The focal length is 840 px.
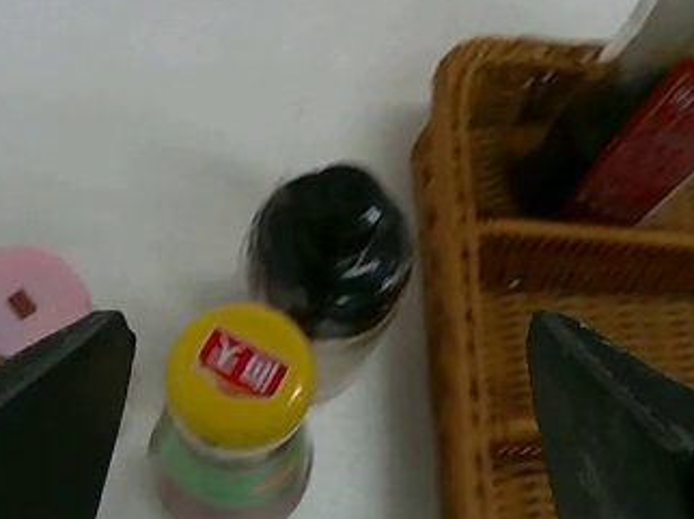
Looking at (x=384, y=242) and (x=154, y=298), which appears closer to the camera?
(x=384, y=242)

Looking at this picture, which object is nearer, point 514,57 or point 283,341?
point 283,341

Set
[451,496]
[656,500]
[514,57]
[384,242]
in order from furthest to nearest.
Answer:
[514,57] → [451,496] → [384,242] → [656,500]

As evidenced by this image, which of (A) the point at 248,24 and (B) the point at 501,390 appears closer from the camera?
(B) the point at 501,390

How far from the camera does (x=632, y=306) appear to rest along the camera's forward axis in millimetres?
412

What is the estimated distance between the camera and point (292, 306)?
0.285m

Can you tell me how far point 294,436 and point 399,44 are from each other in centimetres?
31.0

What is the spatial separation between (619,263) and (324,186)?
17.8 centimetres

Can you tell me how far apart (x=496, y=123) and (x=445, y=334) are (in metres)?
0.137

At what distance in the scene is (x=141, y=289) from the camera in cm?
38.7

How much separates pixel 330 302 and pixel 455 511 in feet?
0.341

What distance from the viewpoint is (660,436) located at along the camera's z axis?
0.088 meters

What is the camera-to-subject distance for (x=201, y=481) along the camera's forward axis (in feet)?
0.709

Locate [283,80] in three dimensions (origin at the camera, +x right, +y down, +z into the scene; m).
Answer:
(-0.034, -0.095, 0.446)

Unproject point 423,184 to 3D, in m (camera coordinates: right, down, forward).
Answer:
(0.037, -0.037, 0.410)

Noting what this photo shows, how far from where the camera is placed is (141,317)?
0.382 m

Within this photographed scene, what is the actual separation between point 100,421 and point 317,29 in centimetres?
36.2

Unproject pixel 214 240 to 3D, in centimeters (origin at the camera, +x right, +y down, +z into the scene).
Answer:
(-6.3, -0.9, 40.3)

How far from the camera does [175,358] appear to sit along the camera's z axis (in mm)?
188

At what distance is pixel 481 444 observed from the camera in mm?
318

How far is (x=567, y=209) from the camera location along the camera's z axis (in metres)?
0.386

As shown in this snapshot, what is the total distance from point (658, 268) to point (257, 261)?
0.200 meters

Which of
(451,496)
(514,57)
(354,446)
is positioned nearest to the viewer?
(451,496)
